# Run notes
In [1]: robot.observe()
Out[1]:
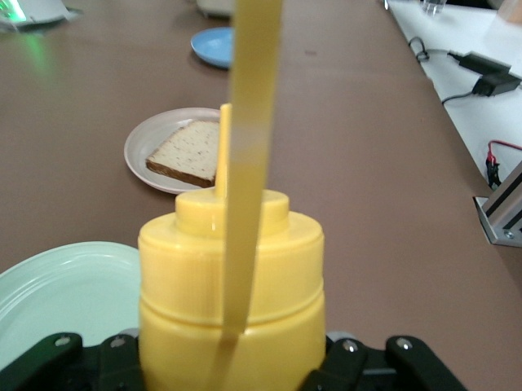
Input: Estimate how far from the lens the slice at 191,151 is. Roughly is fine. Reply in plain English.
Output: The slice at 191,151 sits about 47 cm away.
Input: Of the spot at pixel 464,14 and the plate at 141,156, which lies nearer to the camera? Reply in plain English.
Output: The closer one is the plate at 141,156.
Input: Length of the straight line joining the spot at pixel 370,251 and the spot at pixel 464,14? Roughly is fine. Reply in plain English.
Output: Somewhere around 128 cm.
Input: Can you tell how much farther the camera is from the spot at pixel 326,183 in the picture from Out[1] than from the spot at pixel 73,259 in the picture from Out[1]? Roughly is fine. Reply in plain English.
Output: That's about 14 cm.
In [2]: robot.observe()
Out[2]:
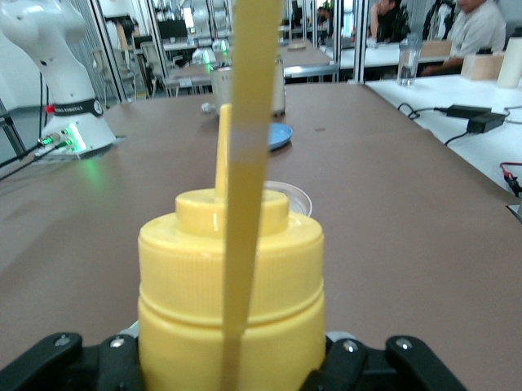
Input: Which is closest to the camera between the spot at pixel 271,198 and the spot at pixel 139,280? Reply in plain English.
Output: The spot at pixel 271,198, I think.
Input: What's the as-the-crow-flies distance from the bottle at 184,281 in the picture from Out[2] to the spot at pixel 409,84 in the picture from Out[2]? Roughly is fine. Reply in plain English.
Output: I get 157 cm.
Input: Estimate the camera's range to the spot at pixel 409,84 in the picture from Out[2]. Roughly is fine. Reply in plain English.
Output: About 140 cm from the camera.
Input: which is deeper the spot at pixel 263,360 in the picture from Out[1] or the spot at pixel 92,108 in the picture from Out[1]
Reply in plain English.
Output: The spot at pixel 92,108 in the picture from Out[1], it's more distant.
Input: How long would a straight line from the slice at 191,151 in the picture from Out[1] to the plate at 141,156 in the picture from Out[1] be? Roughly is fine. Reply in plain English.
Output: About 7 cm, straight-line.
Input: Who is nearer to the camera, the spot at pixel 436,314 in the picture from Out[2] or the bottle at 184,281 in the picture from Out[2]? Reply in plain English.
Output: The closer one is the bottle at 184,281 in the picture from Out[2].
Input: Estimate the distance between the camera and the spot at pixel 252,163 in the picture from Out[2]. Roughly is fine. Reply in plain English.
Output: Estimated at 7 cm.
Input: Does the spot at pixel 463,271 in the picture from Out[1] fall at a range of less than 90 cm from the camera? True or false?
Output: true
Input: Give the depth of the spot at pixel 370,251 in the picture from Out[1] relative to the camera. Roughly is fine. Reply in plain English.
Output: It's roughly 39 cm from the lens.
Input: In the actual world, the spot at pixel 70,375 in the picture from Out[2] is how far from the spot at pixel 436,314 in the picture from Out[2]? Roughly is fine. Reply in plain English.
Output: Somewhere around 38 cm.
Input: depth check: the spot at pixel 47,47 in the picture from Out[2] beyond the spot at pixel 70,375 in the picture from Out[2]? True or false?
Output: true
